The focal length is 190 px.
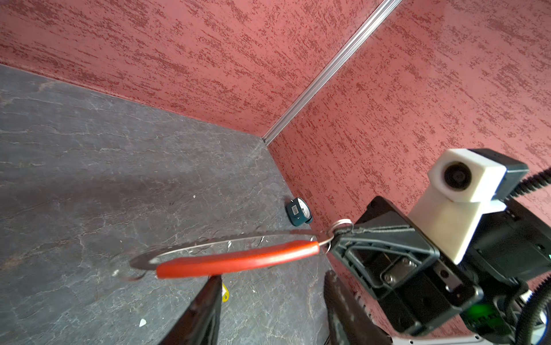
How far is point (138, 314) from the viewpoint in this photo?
0.935 ft

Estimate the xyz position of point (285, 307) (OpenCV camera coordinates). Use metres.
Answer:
(0.031, 0.310, 0.474)

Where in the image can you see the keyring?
(209, 244)

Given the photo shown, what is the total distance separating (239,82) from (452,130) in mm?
688

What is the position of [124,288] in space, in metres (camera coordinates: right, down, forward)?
(-0.224, 0.164, 0.291)

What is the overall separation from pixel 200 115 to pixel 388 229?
0.672 meters

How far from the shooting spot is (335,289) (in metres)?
0.080

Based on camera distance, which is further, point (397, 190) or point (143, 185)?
point (397, 190)

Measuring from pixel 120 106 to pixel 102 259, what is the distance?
348 millimetres

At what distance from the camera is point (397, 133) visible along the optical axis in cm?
68.1

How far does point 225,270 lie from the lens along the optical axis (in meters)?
0.094

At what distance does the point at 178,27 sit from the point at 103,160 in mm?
320

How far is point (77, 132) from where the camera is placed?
372mm

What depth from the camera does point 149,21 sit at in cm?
41.7

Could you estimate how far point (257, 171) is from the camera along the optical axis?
0.739 m

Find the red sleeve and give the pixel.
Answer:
[235,259]

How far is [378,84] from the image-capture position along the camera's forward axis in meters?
0.720

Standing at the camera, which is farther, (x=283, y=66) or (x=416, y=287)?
(x=283, y=66)

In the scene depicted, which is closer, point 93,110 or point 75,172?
point 75,172
